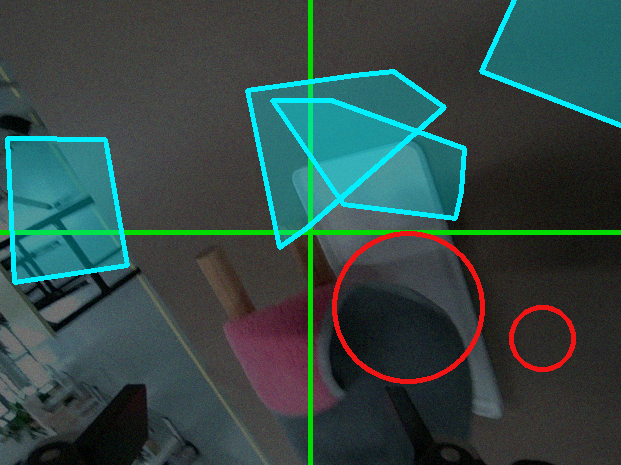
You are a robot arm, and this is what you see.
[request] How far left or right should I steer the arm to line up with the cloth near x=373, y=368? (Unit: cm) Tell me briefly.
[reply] 5.3 cm right, approximately.
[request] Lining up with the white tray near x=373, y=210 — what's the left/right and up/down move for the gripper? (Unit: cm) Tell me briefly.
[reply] Adjust 6.5 cm right and 7.3 cm up.
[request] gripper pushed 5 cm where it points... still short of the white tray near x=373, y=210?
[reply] Yes
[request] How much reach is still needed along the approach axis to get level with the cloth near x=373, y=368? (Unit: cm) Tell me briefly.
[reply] It's 4.6 cm.
